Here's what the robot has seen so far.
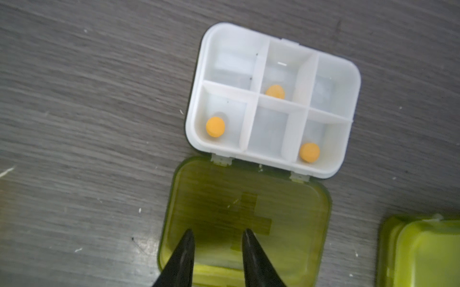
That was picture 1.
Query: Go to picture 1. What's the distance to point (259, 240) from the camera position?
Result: roughly 10.5 centimeters
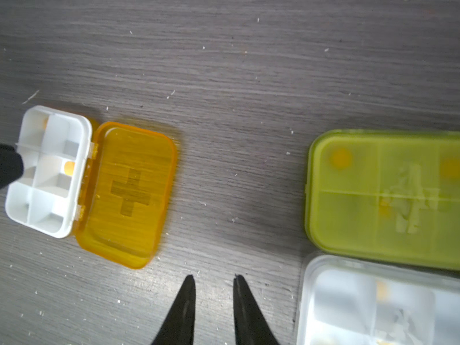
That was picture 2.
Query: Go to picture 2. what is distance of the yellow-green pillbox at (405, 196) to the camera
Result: roughly 11.2 centimeters
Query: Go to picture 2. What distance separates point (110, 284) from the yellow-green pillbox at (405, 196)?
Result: roughly 21.7 centimeters
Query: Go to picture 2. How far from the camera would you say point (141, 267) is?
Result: roughly 15.3 centimeters
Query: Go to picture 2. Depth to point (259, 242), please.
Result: roughly 14.1 centimeters
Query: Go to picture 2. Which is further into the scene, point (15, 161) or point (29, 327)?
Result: point (29, 327)
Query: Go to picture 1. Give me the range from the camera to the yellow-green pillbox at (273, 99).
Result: roughly 9.2 centimeters
